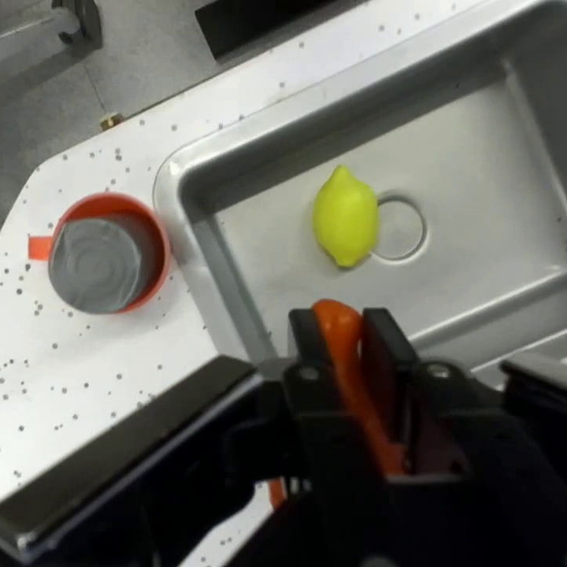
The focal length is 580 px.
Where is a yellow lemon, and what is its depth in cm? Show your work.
Pixel: (346, 217)
Edge pixels: (316, 195), (375, 243)
Span in pixels = √((375 − 316)² + (243 − 195)²) = 76 px
Physical span ≈ 4.6 cm
Distance from the camera = focal length × physical span / span in pixels = 580 × 4.6 / 76 = 35.1 cm
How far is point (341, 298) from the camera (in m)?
0.370
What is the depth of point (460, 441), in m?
0.096
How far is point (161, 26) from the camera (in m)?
0.848
